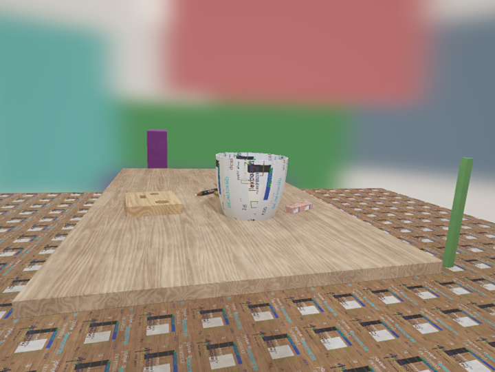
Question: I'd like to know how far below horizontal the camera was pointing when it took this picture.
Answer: ~11°

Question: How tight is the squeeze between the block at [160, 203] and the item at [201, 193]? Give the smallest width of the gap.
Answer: ~79mm

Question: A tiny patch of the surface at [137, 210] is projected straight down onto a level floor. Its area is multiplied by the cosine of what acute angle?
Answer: ~90°

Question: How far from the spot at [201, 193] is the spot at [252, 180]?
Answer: ~345mm

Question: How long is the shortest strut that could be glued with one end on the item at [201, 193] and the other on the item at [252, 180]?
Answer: ~160mm

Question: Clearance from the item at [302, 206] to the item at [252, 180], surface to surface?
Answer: ~32mm

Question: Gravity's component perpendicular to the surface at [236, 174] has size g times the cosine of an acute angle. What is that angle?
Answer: ~87°

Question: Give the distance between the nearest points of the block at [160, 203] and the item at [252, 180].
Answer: ~104mm

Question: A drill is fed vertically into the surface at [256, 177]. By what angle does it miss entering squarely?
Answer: ~87°

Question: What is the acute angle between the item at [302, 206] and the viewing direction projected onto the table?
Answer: ~47°

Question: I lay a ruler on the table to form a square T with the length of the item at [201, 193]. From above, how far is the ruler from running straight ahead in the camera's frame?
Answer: ~55°

